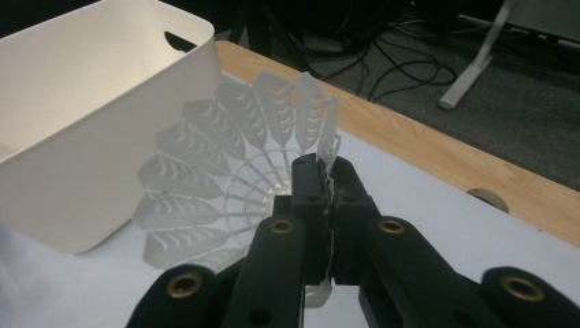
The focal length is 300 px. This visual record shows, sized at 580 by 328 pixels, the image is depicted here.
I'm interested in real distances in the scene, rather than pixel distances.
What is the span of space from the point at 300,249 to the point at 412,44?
188.5 centimetres

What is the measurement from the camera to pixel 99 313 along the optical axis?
0.908 feet

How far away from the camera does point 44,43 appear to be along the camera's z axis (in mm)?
331

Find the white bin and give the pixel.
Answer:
(82, 116)

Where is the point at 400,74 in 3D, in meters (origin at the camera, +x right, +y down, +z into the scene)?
(0.563, -0.454, 1.509)

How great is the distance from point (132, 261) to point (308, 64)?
1.44 meters

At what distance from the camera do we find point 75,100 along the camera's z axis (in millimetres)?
384

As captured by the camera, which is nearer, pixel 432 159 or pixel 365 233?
pixel 365 233

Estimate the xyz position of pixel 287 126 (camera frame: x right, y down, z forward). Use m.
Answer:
(-0.001, -0.021, 0.165)

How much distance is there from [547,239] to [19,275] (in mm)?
543

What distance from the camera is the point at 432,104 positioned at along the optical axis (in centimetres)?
135.9

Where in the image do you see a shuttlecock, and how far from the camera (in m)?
[226,176], 0.166 m

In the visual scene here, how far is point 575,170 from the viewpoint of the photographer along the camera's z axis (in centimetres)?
111.1

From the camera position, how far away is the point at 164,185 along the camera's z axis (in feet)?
0.49

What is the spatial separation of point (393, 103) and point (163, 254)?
4.595 ft

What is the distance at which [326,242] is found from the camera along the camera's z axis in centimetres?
8.0

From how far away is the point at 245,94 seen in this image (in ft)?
0.51

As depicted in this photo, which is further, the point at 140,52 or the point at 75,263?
the point at 140,52

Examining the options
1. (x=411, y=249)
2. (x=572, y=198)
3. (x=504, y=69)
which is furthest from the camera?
(x=504, y=69)
